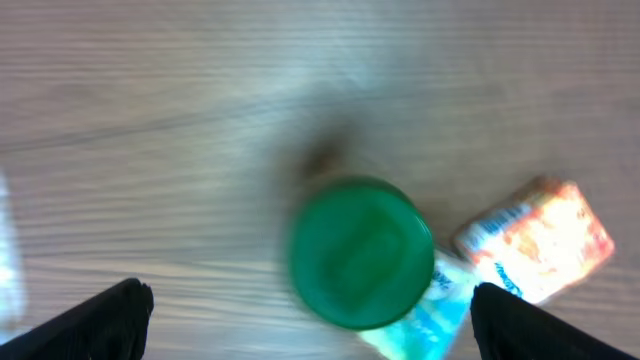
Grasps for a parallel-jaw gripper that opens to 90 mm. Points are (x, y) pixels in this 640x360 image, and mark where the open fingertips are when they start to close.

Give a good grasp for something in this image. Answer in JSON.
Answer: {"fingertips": [[273, 253], [440, 220]]}

